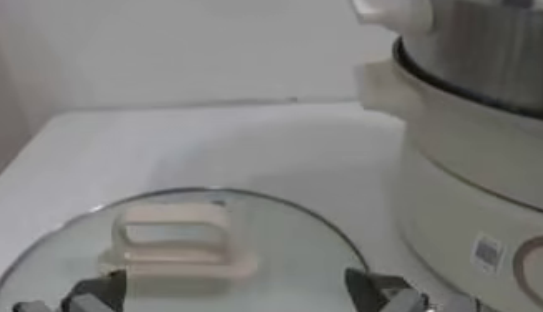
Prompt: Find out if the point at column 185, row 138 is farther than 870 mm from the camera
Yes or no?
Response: no

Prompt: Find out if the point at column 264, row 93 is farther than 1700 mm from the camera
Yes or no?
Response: no

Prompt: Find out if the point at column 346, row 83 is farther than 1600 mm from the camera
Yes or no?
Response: no

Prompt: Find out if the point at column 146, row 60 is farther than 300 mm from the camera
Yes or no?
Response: yes

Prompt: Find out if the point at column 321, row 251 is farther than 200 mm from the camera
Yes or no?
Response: yes

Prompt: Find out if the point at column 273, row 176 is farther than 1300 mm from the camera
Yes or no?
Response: no

